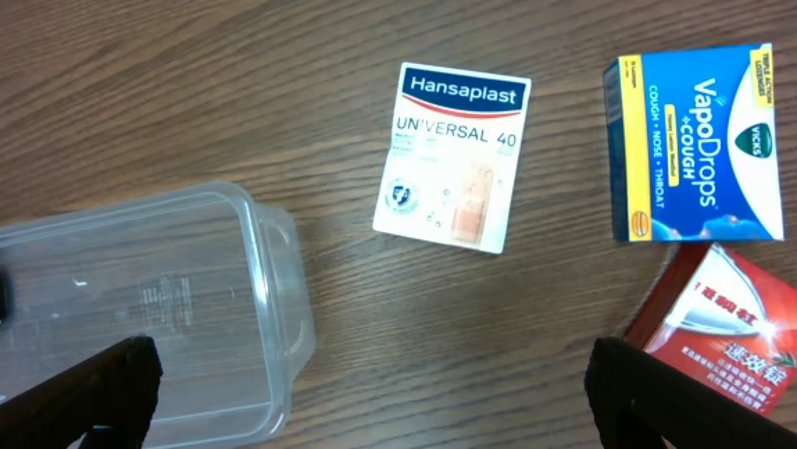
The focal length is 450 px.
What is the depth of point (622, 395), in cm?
8.1
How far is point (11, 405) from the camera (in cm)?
6.5
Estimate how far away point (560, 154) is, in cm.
29.6
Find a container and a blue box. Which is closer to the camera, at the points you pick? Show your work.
Container: pixel (171, 266), depth ≈ 33.6 cm
Blue box: pixel (690, 99), depth ≈ 25.8 cm
Depths: 25.8 < 33.6
Closer to the camera: blue box
